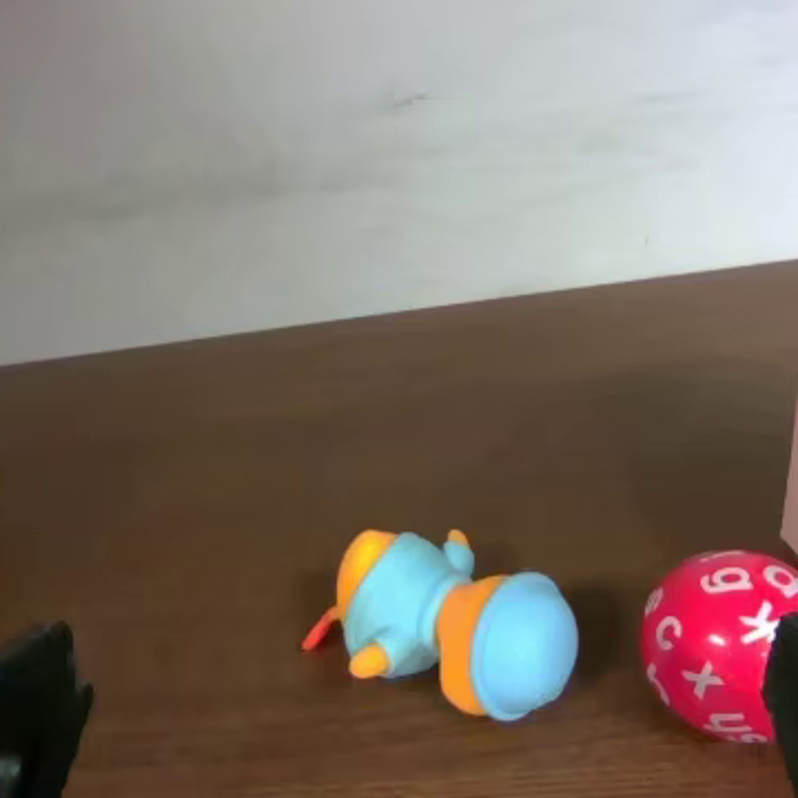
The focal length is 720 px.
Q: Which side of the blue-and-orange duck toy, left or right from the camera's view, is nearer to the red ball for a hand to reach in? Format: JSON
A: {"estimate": "right"}
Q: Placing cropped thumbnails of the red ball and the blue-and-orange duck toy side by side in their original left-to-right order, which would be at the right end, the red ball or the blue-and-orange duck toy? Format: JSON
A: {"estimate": "the red ball"}
